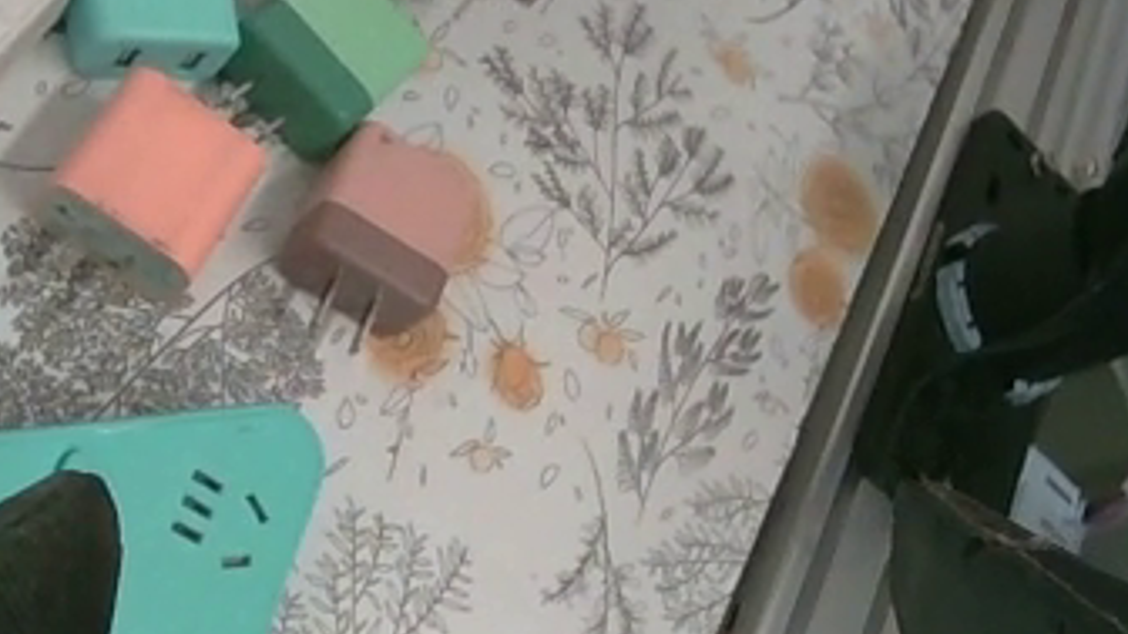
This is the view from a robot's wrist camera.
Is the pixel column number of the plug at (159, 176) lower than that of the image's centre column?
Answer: yes
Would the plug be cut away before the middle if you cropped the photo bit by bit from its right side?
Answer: no
